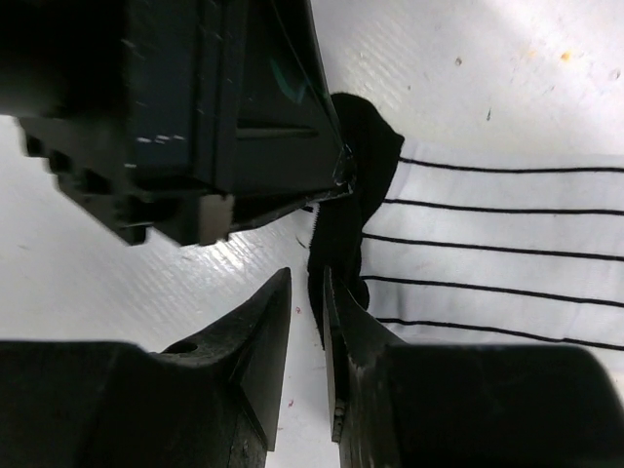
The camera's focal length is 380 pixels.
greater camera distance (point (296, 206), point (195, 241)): point (296, 206)
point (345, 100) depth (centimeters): 16.3
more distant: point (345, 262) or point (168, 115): point (345, 262)
